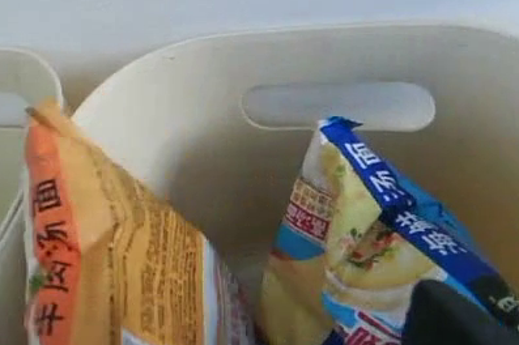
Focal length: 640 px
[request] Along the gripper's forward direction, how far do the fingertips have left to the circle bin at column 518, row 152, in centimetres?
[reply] Estimated 10.7 centimetres.
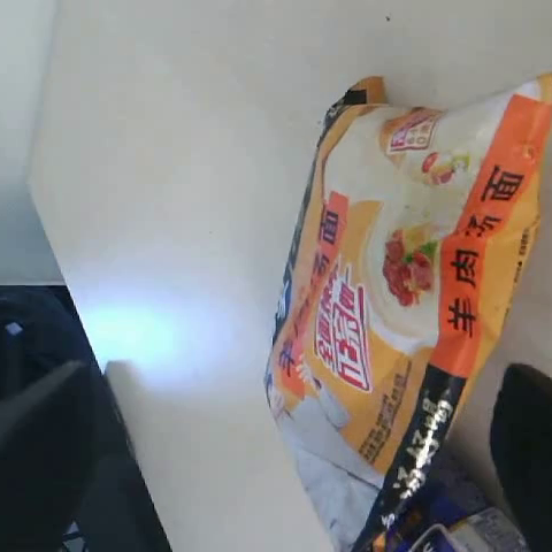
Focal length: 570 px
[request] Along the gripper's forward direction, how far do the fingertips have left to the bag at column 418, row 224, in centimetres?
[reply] Estimated 6.3 centimetres.
